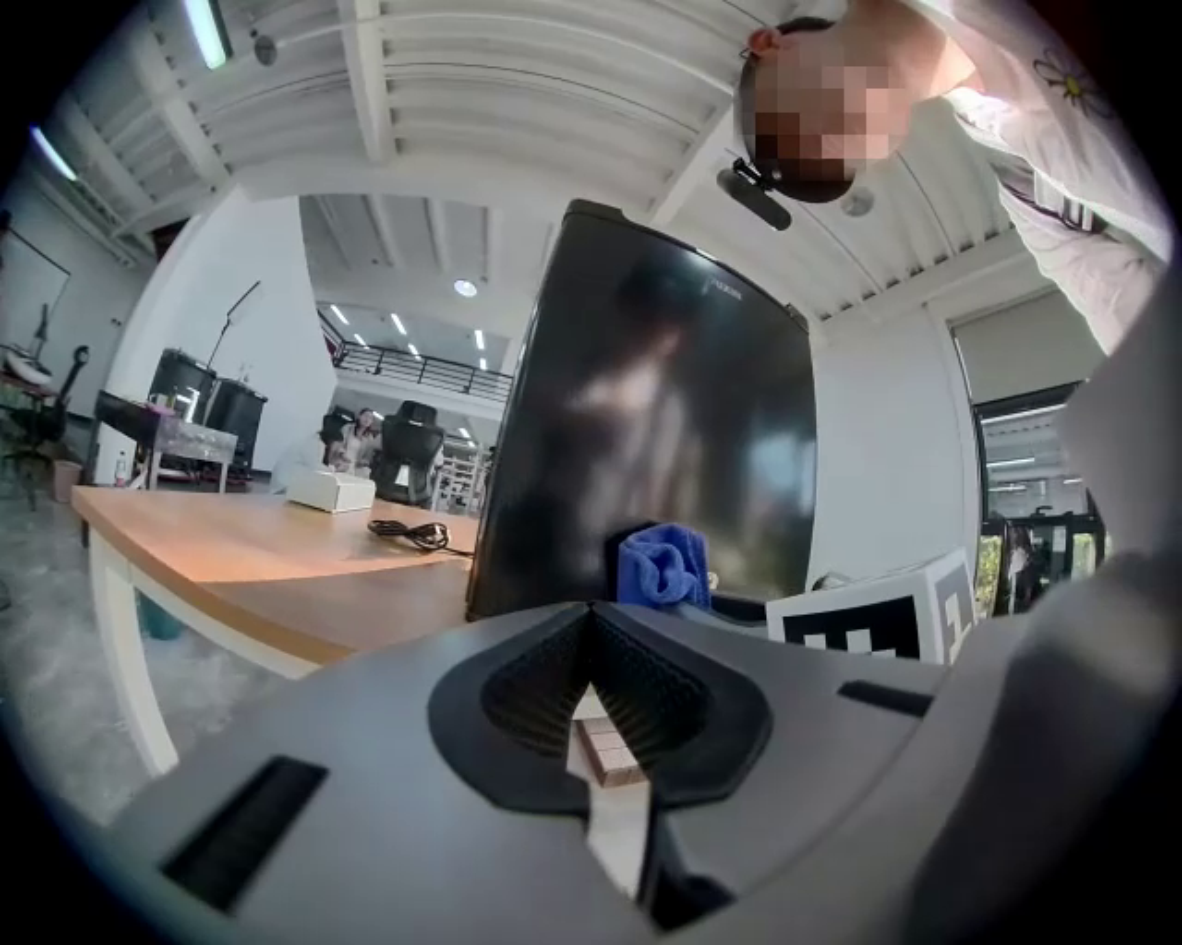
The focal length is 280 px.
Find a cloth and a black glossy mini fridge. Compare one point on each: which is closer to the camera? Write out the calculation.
Cloth: at (663, 562), depth: about 21.2 cm
Black glossy mini fridge: at (647, 425), depth: about 25.5 cm
Compare the depths: 21.2 < 25.5
Answer: cloth
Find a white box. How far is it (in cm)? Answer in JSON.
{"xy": [333, 490], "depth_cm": 51.8}
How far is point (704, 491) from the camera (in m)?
0.268
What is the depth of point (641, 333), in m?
0.262
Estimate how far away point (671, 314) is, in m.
0.273
